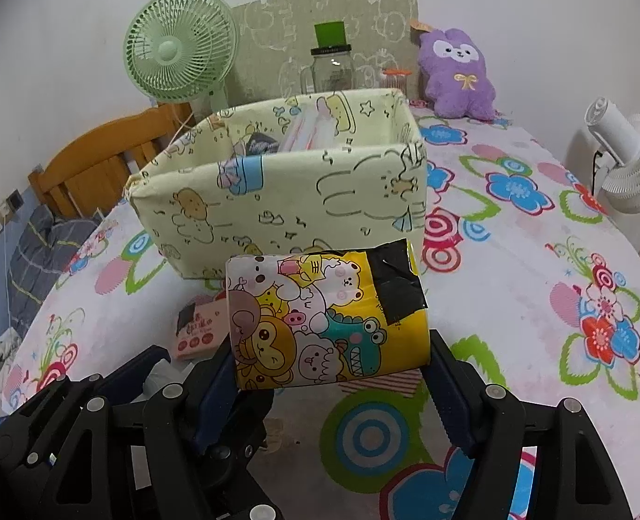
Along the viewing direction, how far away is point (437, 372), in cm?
8.9 centimeters
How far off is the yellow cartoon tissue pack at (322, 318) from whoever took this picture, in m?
0.100 meters
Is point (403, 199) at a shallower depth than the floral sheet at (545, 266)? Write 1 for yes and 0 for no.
1
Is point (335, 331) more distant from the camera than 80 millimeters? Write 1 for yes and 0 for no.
1
